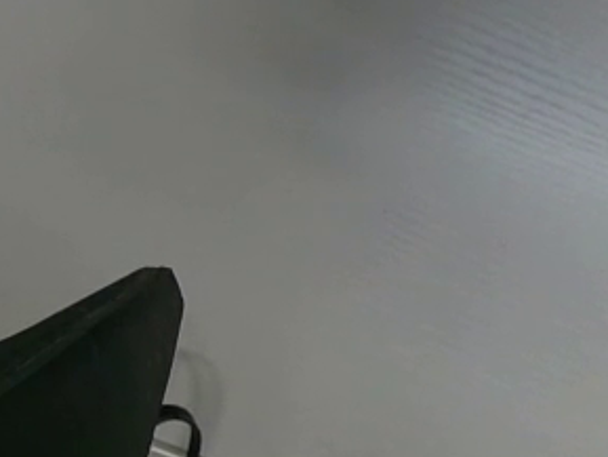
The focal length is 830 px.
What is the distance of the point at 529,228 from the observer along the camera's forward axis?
282 millimetres

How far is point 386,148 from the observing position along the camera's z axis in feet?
0.912

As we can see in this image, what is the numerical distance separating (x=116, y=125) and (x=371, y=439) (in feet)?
0.552

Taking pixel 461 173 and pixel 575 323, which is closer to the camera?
pixel 461 173

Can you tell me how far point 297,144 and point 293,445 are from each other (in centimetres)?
15.1

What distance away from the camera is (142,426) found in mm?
139

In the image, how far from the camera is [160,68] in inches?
11.13

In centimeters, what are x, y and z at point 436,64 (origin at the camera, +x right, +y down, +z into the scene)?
(4.2, -5.2, 25.7)

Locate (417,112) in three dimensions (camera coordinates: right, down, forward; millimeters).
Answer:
(37, -38, 268)

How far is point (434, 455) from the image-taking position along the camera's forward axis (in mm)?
357

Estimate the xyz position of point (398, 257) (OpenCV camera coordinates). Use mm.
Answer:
(35, 11, 303)

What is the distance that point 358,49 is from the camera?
0.261m

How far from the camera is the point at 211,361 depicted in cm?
35.6

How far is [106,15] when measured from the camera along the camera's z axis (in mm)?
277

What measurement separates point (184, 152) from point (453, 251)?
10.2cm

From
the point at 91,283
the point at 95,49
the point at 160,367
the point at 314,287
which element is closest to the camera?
the point at 160,367

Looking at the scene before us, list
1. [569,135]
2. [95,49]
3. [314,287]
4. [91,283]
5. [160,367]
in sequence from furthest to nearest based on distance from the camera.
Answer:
[91,283] > [314,287] > [95,49] > [569,135] > [160,367]

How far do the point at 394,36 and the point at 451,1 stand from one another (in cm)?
2.2

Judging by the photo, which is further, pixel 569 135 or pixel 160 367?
pixel 569 135

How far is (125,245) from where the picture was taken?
0.331 m

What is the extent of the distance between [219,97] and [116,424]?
172 millimetres

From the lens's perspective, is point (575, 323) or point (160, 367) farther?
point (575, 323)
